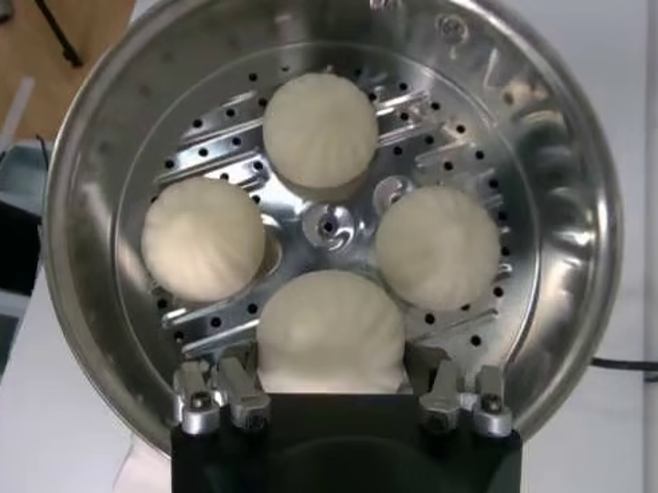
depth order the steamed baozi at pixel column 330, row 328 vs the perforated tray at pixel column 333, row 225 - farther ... the perforated tray
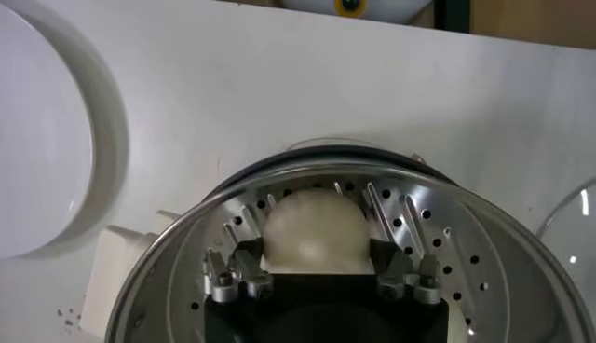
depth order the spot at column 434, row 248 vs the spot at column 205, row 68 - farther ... the spot at column 205, row 68
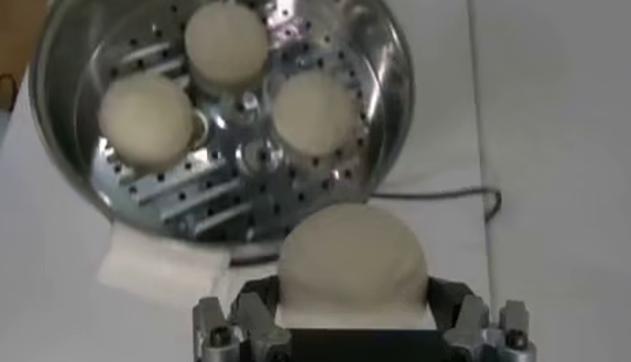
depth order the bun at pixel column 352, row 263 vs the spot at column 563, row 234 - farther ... the spot at column 563, row 234
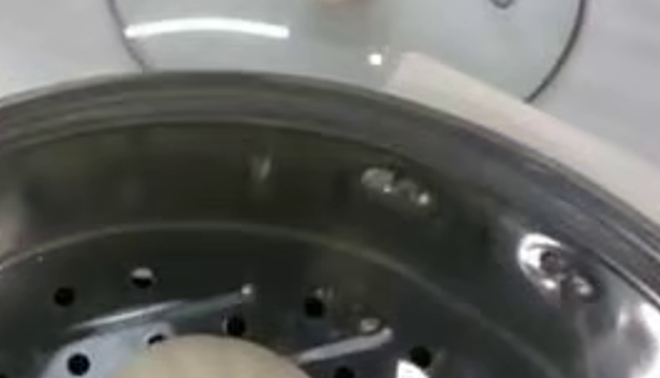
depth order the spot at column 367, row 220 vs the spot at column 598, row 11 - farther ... the spot at column 598, row 11
